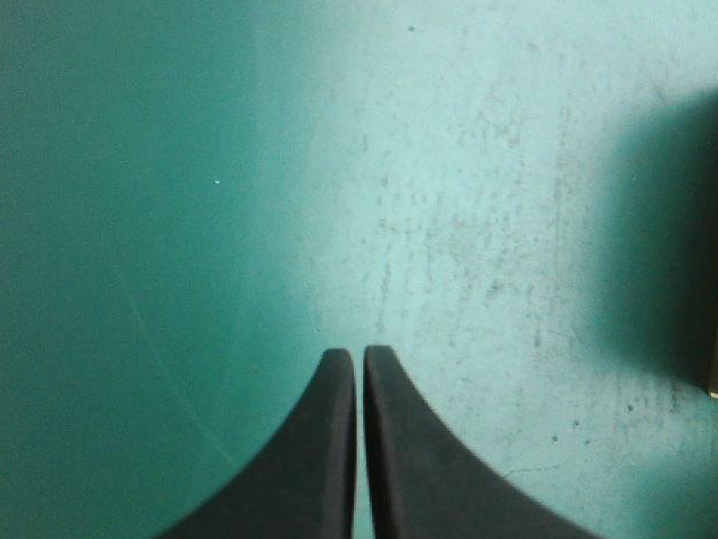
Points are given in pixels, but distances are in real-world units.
The direct distance between the point at [448, 141] and the point at [642, 357] works out to 148 mm.
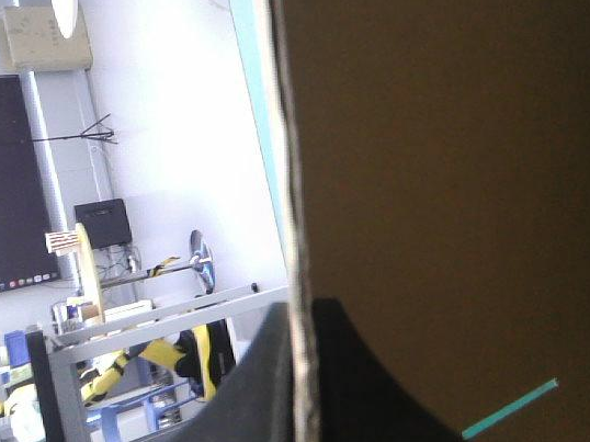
The direct distance between the point at [49, 363] and the point at [47, 119] works out to 4456 mm.
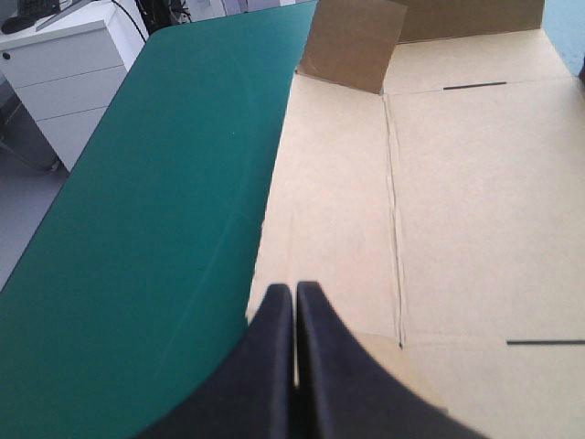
The direct distance between the point at [357, 360] and the point at [420, 251] works out to 233 mm.
